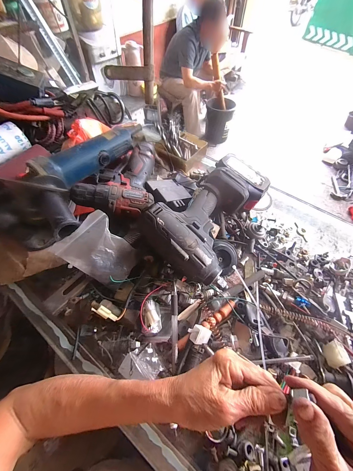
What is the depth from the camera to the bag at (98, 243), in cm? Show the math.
Opposite edges: (80, 224), (126, 278)
Physical size across the view ≈ 11.5 cm
Size in the image = √((126 − 80)² + (278 − 224)²) = 71 px
Focal length ≈ 200 px
Distance from the camera = focal length × physical size / size in the image = 200 × 11.5 / 71 = 32.4 cm
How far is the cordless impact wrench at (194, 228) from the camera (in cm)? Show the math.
Opposite edges: (239, 159), (171, 267)
Physical size across the view ≈ 23.7 cm
Size in the image = √((239 − 171)² + (267 − 159)²) = 128 px
Distance from the camera = focal length × physical size / size in the image = 200 × 23.7 / 128 = 37.0 cm
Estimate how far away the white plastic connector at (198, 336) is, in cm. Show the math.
Opposite edges: (189, 332), (211, 332)
Physical size across the view ≈ 3.3 cm
Size in the image = 211 − 189 = 22 px
Distance from the camera = focal length × physical size / size in the image = 200 × 3.3 / 22 = 30.0 cm
